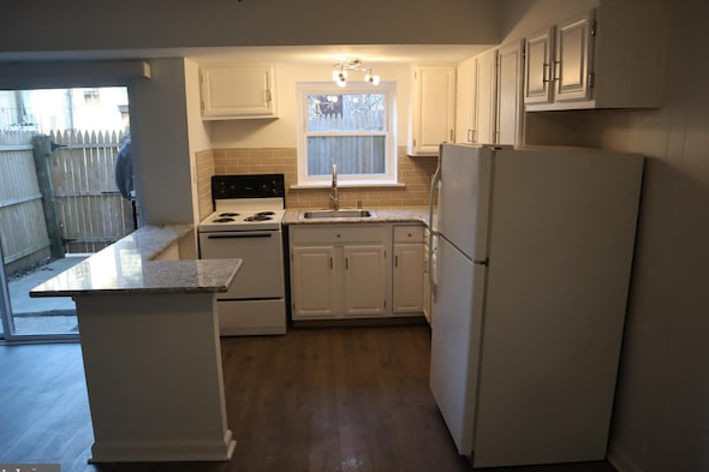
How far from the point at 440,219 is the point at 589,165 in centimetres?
85

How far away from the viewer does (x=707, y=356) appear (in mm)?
1985

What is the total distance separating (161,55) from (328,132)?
159 cm

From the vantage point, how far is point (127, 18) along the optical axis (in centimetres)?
328

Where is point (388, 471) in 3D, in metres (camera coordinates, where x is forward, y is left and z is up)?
(2.57, -0.16, -1.13)

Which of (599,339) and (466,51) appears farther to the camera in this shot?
(466,51)

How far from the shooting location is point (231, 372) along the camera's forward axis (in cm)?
363

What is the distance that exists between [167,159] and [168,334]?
171 cm

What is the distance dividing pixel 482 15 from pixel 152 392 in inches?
115

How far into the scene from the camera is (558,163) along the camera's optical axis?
7.53 ft

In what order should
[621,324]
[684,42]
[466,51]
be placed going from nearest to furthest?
1. [684,42]
2. [621,324]
3. [466,51]

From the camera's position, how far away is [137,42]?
331cm

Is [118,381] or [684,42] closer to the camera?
[684,42]

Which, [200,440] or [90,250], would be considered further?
[90,250]

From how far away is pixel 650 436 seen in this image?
233 centimetres

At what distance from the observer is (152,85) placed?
3.76 metres

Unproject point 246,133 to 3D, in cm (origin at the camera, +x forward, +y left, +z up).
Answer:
(461, 93, 88)

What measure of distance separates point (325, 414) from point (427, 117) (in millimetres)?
2475

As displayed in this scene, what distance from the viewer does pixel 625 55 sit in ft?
7.28

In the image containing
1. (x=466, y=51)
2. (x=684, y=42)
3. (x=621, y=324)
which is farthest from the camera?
(x=466, y=51)

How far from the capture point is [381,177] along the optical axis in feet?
16.0

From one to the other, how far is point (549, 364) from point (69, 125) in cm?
366

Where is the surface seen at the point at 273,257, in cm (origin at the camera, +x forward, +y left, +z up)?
(408, 62, -16)
